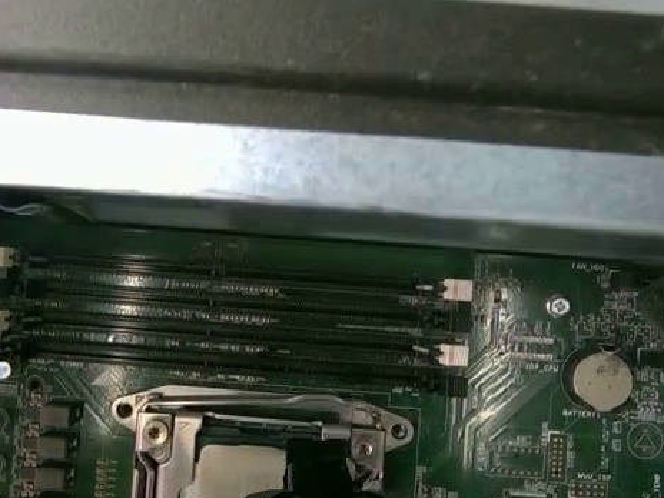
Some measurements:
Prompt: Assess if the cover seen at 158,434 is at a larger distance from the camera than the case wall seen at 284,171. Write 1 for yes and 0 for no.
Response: 1

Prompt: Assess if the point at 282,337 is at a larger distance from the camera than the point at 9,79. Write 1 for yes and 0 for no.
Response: 1

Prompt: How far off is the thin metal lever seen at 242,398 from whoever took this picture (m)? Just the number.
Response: 0.188

